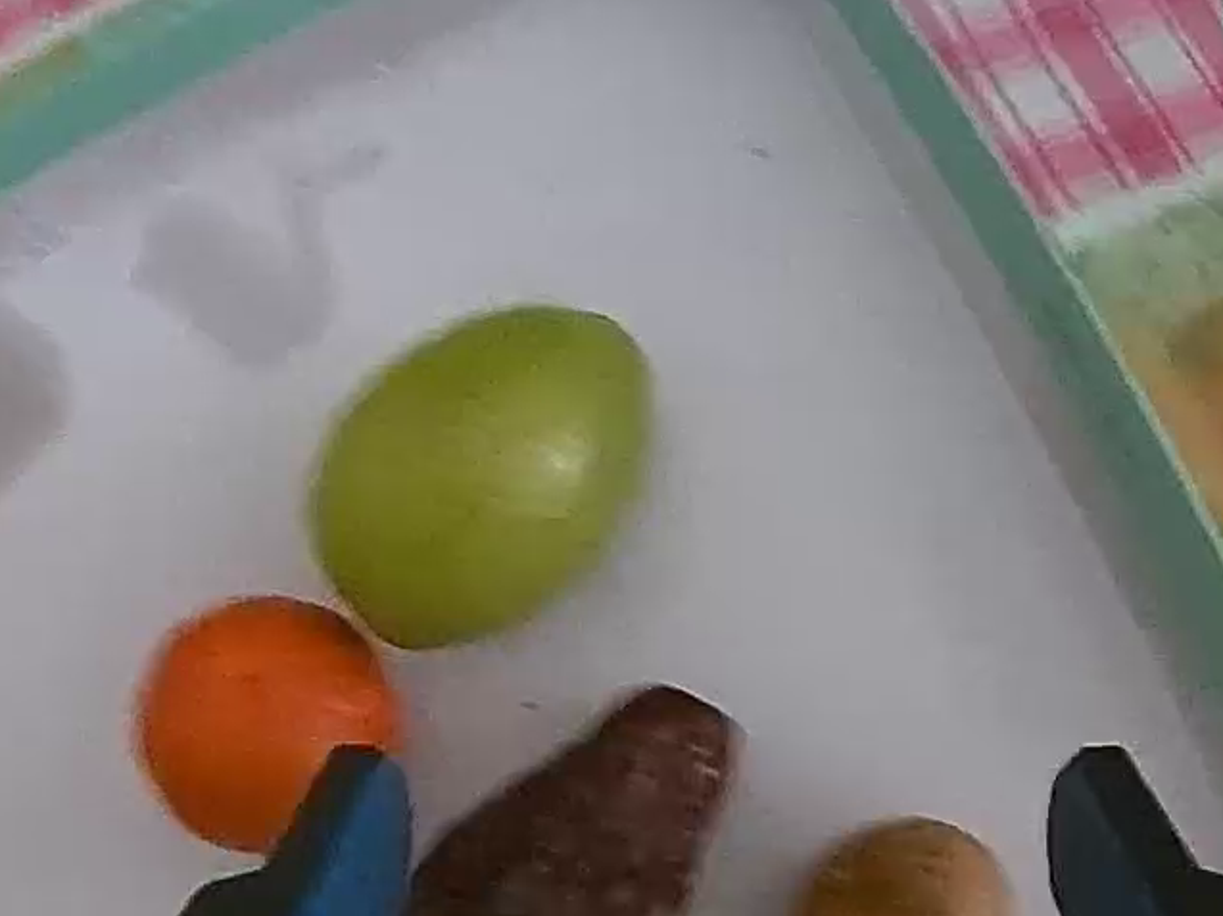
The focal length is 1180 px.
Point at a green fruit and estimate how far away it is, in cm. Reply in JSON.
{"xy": [475, 482], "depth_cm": 14.1}
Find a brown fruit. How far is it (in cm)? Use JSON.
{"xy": [550, 907], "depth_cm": 13.2}
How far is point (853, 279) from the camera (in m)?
0.18
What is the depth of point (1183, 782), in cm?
15.8
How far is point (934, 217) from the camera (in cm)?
17.9
